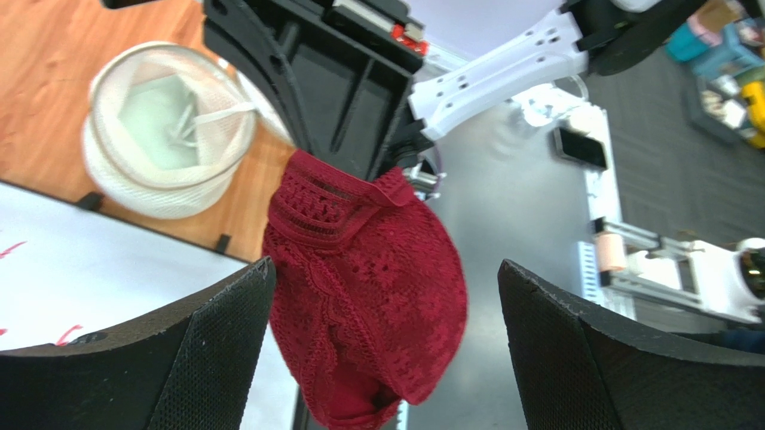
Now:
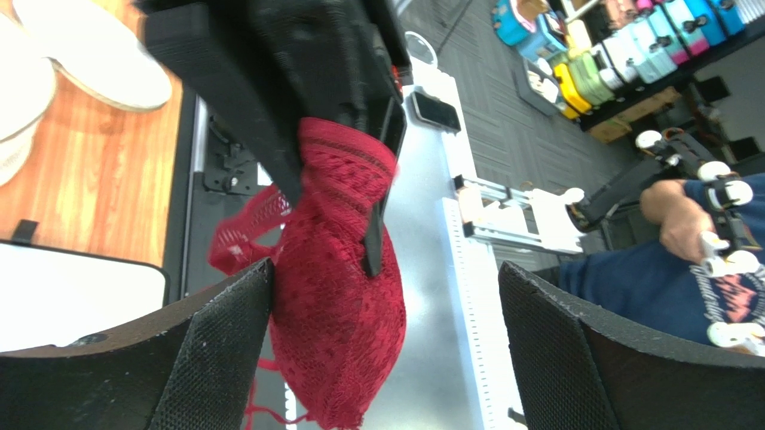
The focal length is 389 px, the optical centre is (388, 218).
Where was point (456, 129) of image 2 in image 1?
[602, 167]
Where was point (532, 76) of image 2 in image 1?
[708, 97]
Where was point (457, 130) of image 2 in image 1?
[603, 168]
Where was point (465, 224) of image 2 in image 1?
[601, 273]
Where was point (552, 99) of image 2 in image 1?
[735, 124]
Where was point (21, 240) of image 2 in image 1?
[220, 250]
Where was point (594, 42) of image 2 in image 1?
out of view
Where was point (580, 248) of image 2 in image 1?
[755, 318]
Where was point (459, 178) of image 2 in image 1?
[600, 221]
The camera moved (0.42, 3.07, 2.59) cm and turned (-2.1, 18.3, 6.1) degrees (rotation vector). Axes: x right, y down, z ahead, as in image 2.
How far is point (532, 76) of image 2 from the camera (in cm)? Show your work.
Same point in image 1: (708, 97)
Lens distortion: small
Without the rotation = (708, 97) rotated by (2.1, -18.3, -6.1) degrees = (529, 81)
Disparity in y = 81 - 76 = 5 px, too small to triangulate
Depth by eye ≈ 335.9 cm
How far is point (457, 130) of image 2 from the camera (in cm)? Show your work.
Same point in image 1: (603, 168)
Lens distortion: small
Without the rotation = (603, 168) rotated by (2.1, -18.3, -6.1) degrees = (456, 145)
Disparity in y = 145 - 130 = 15 px
Pixels from centre = 145 - 218 = -73 px
Depth = (focal length × move down - pixels from centre × move ahead) / disparity = (389 × 3.07 - (-73) × 2.59) / 15 = (1194.23 - (-189.07)) / 15 = 1383.3 / 15 = 92.2 cm
